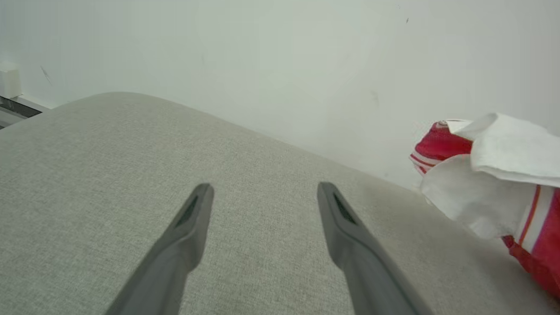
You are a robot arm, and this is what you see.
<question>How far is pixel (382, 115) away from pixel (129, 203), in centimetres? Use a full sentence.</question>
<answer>In the real scene, pixel (382, 115) and pixel (129, 203) are separated by 58.8 centimetres, point to point.</answer>
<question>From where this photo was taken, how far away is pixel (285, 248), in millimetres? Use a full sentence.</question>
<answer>Along the camera's viewing axis, pixel (285, 248) is 222 millimetres out.</answer>
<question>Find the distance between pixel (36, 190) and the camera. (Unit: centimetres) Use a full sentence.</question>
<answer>In camera coordinates, pixel (36, 190) has a depth of 19.4 centimetres.</answer>
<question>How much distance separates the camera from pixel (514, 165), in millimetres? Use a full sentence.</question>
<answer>The depth of pixel (514, 165) is 202 millimetres.</answer>
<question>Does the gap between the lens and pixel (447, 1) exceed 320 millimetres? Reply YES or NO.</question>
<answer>YES</answer>
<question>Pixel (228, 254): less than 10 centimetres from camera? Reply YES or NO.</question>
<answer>NO</answer>
